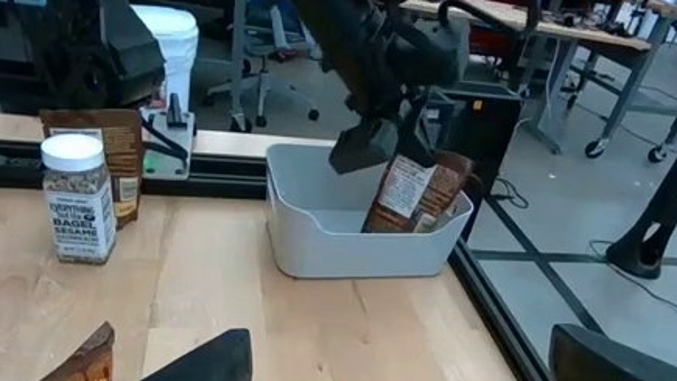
[INFO] the white-lidded jar at <75, 174> overall length: 11 cm
[INFO] the white-lidded jar at <75, 174> camera range: 40 cm
[INFO] depth to the white rectangular plastic tray at <321, 199>: 58 cm
